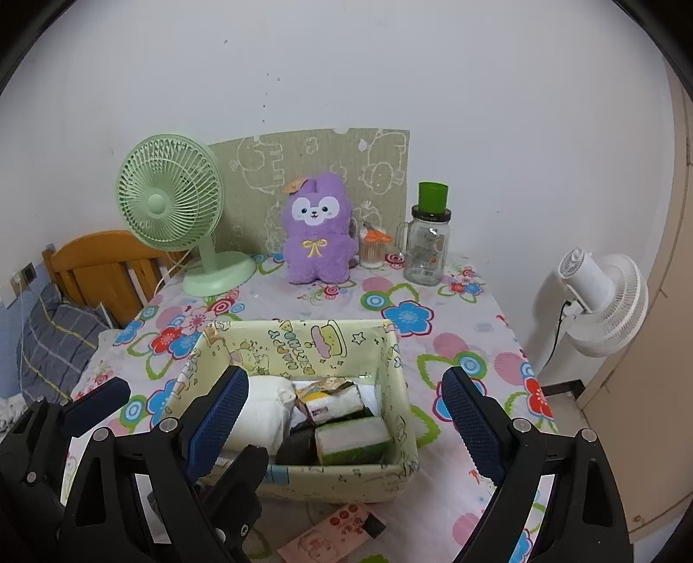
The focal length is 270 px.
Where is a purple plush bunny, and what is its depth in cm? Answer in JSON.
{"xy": [318, 230], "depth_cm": 46.9}
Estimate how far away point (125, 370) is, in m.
0.310
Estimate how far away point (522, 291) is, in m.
0.641
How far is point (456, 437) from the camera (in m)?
0.240
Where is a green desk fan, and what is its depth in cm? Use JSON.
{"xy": [173, 204], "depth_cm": 33.7}
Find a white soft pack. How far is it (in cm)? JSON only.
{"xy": [260, 412], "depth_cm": 23.5}
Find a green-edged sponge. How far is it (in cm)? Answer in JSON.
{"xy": [351, 440], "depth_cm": 17.3}
